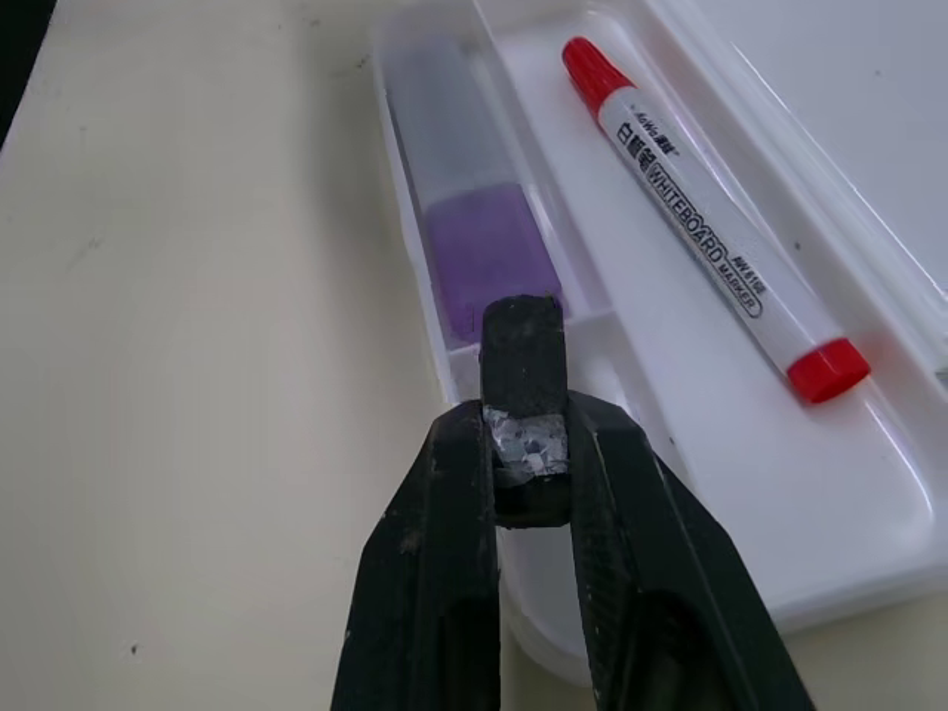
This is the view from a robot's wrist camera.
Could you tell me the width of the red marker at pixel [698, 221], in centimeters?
Best guess: 1.5 centimeters.
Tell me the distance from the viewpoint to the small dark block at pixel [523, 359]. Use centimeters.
I'd say 9.9 centimeters.
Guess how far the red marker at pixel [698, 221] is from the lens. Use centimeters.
Roughly 14.7 centimeters.
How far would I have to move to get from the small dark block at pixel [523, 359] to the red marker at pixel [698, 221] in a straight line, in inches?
Best guess: 3.0 inches.
